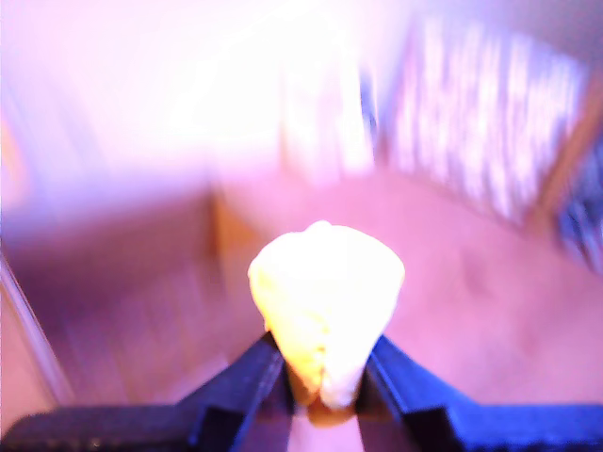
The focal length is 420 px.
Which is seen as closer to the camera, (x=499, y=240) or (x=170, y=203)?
(x=170, y=203)

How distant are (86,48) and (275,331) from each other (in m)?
0.48

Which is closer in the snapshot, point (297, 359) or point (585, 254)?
point (297, 359)

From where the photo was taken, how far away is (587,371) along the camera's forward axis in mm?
465

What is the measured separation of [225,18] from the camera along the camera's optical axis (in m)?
0.53

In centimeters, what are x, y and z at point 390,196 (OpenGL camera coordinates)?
(15.2, 5.9, -75.2)

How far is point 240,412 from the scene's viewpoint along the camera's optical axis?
0.07 meters

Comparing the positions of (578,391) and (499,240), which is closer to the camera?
(578,391)

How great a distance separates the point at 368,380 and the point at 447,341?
46.2 centimetres

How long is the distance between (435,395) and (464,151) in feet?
2.34

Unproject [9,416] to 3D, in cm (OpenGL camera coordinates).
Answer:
(-29.8, -19.0, -42.9)

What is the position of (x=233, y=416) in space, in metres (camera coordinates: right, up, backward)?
(-0.011, -0.029, -0.066)

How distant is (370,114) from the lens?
70.4cm

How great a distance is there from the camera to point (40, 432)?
0.06 metres

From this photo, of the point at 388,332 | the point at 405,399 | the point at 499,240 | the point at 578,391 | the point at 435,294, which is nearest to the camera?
the point at 405,399

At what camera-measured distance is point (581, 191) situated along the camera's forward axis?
0.60m

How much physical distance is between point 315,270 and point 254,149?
1.832 feet

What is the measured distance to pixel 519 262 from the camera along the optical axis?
2.182 ft

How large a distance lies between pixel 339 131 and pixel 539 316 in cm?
39.2

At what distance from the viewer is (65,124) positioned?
48.6cm

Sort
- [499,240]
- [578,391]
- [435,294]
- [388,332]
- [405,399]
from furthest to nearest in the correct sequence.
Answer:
1. [499,240]
2. [435,294]
3. [388,332]
4. [578,391]
5. [405,399]

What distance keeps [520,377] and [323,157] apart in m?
0.42

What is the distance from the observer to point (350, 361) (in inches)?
3.60
